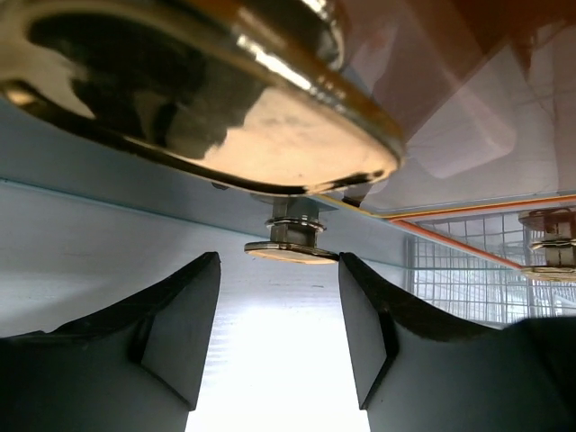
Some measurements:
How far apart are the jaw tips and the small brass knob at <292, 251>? About 1.7 cm.
